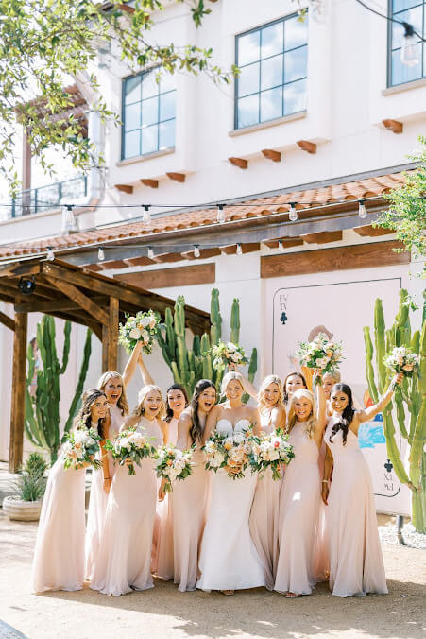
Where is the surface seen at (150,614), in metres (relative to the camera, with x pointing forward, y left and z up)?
(5.81, 0.48, -2.28)

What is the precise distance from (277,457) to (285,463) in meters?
0.13

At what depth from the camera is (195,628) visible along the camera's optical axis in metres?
5.52

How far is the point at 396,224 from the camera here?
7562mm

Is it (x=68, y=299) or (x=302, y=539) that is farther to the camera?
(x=68, y=299)

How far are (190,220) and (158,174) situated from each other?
2.82 metres

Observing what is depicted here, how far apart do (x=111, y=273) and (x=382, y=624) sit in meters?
9.40

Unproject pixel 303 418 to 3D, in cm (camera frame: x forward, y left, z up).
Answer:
(673, -81, -88)

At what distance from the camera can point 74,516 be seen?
21.6 feet

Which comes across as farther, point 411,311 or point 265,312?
point 265,312

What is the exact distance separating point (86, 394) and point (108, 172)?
9.15 m

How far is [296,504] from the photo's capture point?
650 cm

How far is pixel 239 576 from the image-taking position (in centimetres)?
636

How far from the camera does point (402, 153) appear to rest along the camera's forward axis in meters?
10.9

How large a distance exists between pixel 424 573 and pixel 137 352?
142 inches

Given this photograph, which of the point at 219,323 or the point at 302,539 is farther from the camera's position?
the point at 219,323

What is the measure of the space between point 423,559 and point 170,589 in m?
2.76

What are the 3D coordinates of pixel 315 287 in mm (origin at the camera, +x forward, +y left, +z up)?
(10680, -1463, 450)

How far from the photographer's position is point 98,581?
651cm

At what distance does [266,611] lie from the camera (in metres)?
5.92

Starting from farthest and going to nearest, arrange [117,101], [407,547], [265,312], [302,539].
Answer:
[117,101] → [265,312] → [407,547] → [302,539]

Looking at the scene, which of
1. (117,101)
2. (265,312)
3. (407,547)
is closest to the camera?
(407,547)

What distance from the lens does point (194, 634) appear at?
5367 mm
